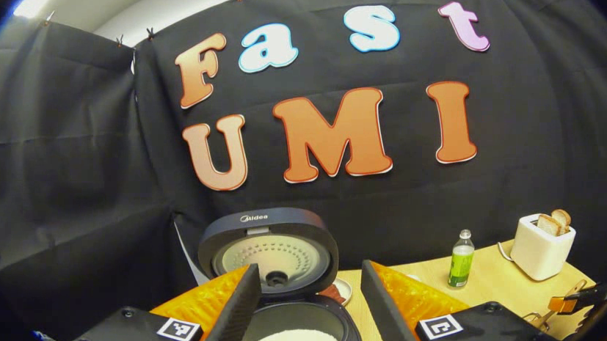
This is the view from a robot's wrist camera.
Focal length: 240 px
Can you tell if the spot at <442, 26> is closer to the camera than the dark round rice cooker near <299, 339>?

No

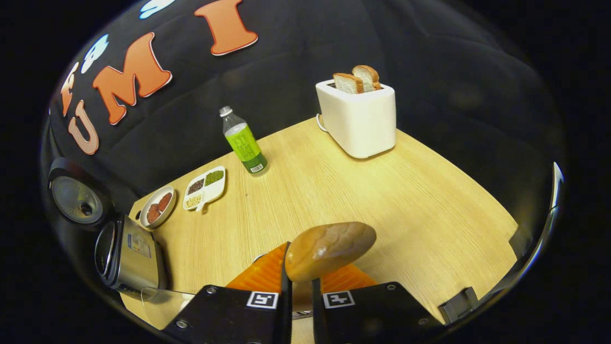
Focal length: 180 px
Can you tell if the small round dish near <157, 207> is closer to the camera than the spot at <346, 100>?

No

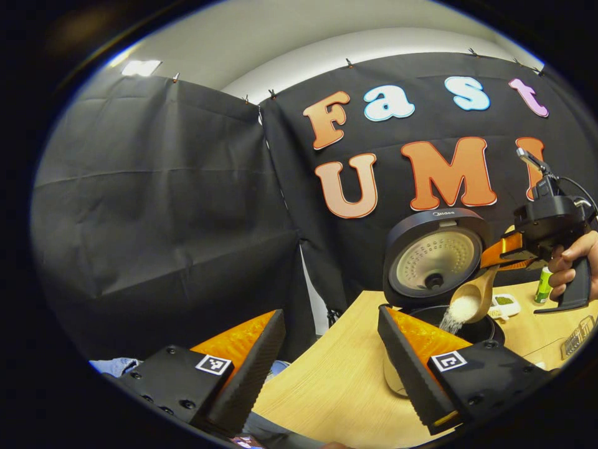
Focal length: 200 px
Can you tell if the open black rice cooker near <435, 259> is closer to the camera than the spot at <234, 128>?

Yes

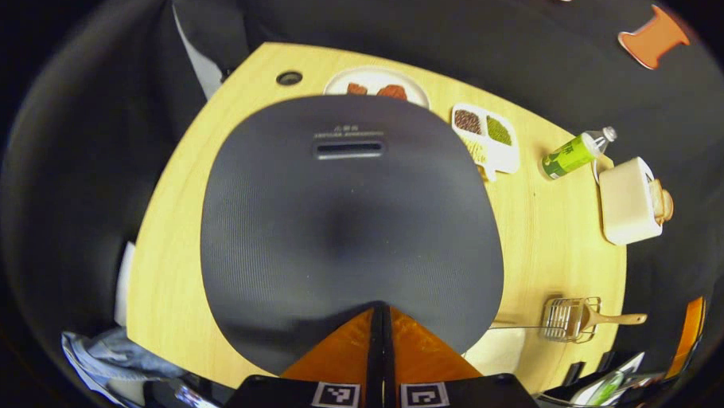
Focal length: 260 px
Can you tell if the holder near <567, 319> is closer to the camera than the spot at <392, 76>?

Yes

